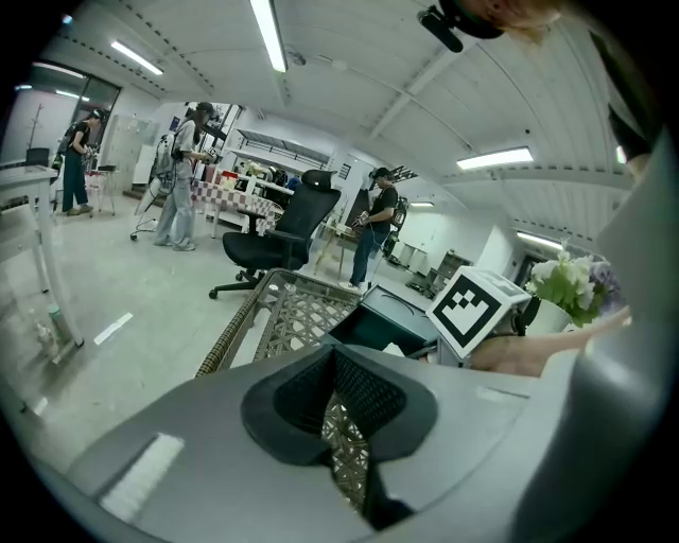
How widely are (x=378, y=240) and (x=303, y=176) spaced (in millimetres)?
1270

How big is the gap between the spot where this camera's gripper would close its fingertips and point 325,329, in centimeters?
20.6

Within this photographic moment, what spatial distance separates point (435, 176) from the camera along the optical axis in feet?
10.264

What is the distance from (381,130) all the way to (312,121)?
1454 millimetres

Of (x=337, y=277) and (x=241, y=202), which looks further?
(x=337, y=277)

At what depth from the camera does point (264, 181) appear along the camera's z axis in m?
2.456

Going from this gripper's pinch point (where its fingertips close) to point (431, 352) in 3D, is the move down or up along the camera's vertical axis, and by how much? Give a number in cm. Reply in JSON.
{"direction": "down", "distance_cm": 4.0}

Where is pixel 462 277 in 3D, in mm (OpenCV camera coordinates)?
(128, 9, 137)

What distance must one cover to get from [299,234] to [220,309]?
2.614 ft

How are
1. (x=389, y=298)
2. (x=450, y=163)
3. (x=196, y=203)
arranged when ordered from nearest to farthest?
(x=389, y=298) → (x=196, y=203) → (x=450, y=163)

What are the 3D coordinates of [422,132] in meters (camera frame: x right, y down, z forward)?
(1.515, -2.394, 2.070)

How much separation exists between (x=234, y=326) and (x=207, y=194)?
1.852 metres

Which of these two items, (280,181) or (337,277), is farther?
(280,181)

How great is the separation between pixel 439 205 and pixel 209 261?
19.750ft

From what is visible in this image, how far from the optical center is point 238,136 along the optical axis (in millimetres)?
3019

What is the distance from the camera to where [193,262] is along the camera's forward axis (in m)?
1.313

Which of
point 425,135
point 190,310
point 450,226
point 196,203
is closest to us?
point 190,310

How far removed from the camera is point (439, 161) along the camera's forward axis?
2660 mm

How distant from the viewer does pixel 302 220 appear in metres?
1.159

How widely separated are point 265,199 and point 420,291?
403.5 centimetres

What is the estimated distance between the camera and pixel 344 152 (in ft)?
9.490

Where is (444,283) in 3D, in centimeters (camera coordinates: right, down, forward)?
(276.4, 37.9, 362.7)

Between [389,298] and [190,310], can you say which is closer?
[389,298]

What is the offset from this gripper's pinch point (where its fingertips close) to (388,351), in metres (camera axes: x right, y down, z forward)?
(0.079, 0.083, 0.129)

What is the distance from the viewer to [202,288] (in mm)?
1077

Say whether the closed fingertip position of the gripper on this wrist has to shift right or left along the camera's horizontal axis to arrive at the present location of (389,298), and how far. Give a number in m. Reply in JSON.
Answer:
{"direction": "right", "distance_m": 0.120}

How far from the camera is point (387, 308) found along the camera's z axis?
1.017 ft
